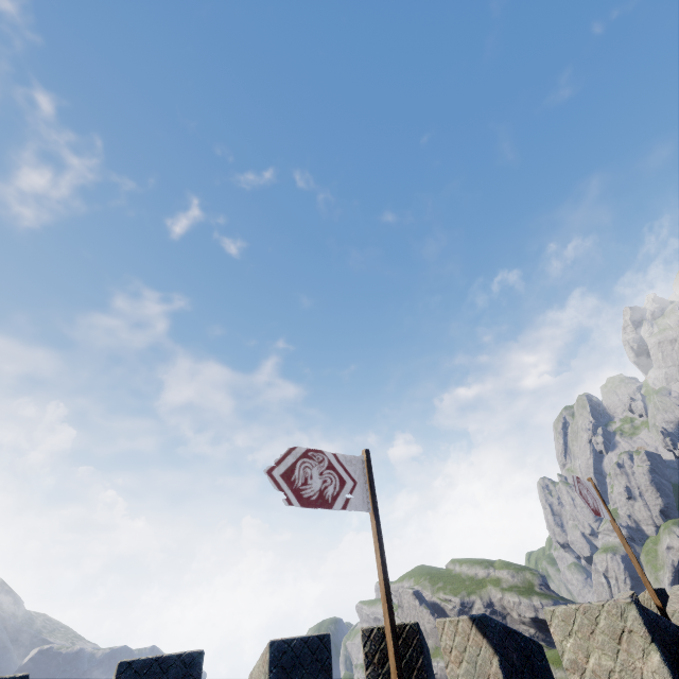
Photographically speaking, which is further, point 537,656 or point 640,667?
point 537,656

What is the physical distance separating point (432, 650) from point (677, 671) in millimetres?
101894

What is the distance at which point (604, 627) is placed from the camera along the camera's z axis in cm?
450

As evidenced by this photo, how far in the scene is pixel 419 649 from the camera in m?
7.34

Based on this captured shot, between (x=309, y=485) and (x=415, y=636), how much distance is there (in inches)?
155

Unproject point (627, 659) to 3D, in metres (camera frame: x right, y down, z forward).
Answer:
(3.59, 3.98, 4.23)

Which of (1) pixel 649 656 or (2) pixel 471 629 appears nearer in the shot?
(1) pixel 649 656

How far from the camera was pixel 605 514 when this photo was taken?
13.1 m

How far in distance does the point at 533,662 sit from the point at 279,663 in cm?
456

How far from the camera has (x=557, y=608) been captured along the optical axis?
502 cm

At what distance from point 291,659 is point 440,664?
96.2 m

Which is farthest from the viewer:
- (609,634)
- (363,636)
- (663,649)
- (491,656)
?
(363,636)

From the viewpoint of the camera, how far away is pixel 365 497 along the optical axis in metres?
8.67

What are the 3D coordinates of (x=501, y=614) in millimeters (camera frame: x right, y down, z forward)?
(36785, 62594, 77188)

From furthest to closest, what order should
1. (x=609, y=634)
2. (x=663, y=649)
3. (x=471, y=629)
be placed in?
(x=471, y=629) → (x=609, y=634) → (x=663, y=649)

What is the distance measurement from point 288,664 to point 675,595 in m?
12.4

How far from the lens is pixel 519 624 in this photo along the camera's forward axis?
7538cm

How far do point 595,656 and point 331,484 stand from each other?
5321mm

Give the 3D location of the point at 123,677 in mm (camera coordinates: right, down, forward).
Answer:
(-3478, 5443, 5469)

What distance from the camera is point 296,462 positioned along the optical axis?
8227mm

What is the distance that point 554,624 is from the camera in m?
5.00

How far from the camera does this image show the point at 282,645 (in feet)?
21.9
